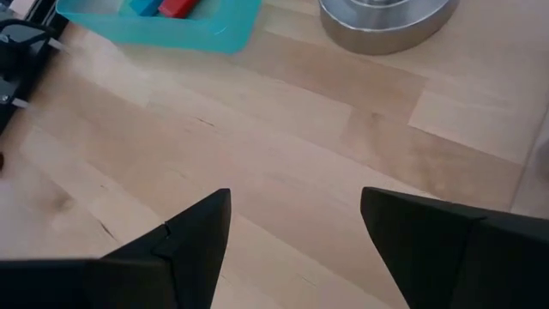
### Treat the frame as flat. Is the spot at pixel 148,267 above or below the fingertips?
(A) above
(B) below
B

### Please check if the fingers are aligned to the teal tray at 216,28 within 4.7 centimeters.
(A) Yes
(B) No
B

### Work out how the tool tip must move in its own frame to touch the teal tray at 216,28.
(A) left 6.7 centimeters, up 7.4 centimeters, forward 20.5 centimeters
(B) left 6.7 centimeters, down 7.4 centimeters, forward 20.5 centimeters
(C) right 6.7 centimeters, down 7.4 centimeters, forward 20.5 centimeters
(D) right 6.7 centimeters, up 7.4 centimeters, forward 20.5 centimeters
A

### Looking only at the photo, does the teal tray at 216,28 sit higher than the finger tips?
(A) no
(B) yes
B

